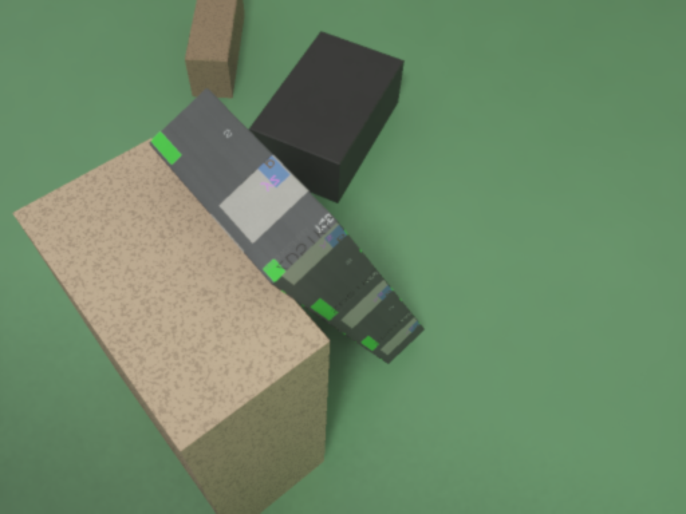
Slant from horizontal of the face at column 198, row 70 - 90 deg
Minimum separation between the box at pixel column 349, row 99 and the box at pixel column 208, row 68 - 4.5 centimeters
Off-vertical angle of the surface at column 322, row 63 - 90 deg
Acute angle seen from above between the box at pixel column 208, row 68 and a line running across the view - 89 deg
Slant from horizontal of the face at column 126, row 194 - 0 deg
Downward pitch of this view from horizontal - 59 deg
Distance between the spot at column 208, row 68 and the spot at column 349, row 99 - 10.4 centimeters
